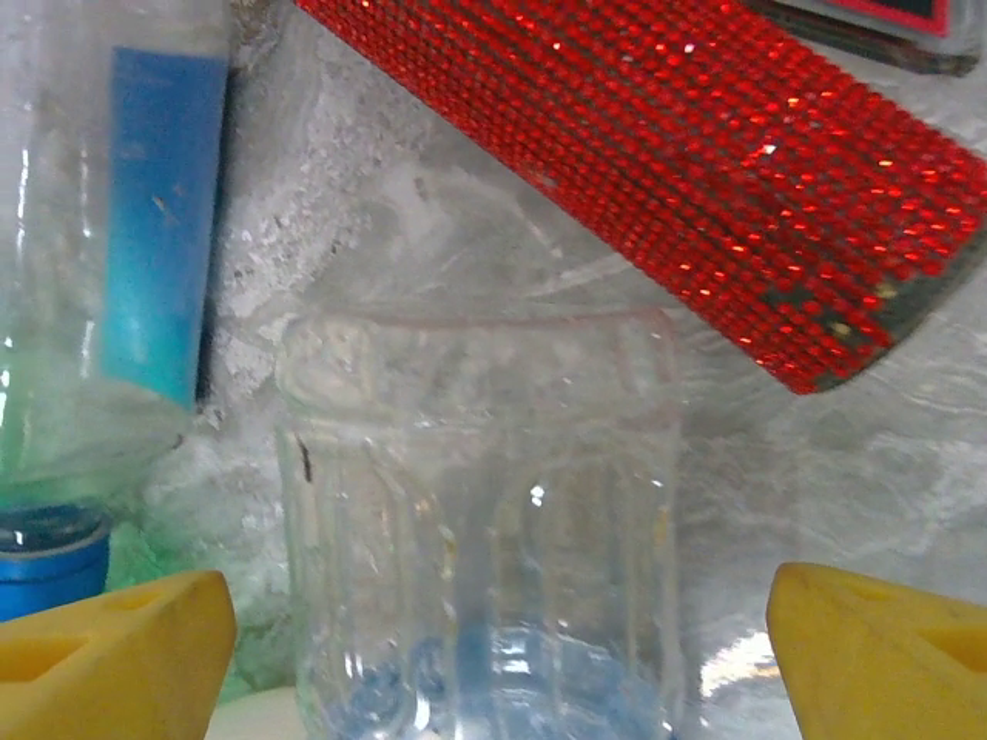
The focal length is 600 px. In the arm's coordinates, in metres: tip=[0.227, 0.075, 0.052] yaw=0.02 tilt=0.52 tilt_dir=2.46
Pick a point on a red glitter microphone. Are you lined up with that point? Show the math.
Red glitter microphone: at (807, 215)
Going straight down, the gripper lands at: (565, 527)
Error right in the image ≈ 0.041 m
Error up in the image ≈ 0.055 m
Image right, in the arm's axes = (cos(yaw), sin(yaw)) = (cos(0.02), sin(0.02)) = (1.000, 0.020)
Image up, in the arm's axes = (-sin(yaw), cos(yaw)) = (-0.020, 1.000)
Move = error right × image right + error up × image up = 0.041 × (1.000, 0.020) + 0.055 × (-0.020, 1.000) = (0.040, 0.056) m
New position = tip + move = (0.227, 0.075) + (0.040, 0.056) = (0.267, 0.131) m
Distance to move = √(0.040² + 0.056²) = 0.069 m
Lined up (within 0.02 m)? 0.069 ≥ 0.02, so no
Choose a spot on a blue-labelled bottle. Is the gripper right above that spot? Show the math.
Blue-labelled bottle: at (111, 84)
Going straight down, the gripper lands at: (565, 527)
Error right in the image ≈ -0.125 m
Error up in the image ≈ 0.108 m
Image right, in the arm's axes = (cos(yaw), sin(yaw)) = (cos(0.02), sin(0.02)) = (1.000, 0.020)
Image up, in the arm's axes = (-sin(yaw), cos(yaw)) = (-0.020, 1.000)
Move = error right × image right + error up × image up = -0.125 × (1.000, 0.020) + 0.108 × (-0.020, 1.000) = (-0.127, 0.105) m
New position = tip + move = (0.227, 0.075) + (-0.127, 0.105) = (0.100, 0.180) m
Distance to move = √((-0.127)² + 0.105²) = 0.165 m
Lined up (within 0.02 m)? 0.165 ≥ 0.02, so no
